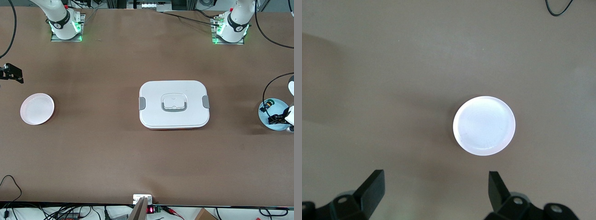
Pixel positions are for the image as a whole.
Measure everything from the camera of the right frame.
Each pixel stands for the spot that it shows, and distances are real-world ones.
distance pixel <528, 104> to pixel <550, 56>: 5.8 inches
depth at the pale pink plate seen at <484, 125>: 21.4 inches
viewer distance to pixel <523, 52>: 19.8 inches
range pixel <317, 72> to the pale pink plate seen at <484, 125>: 20.7 inches
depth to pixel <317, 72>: 20.8 inches
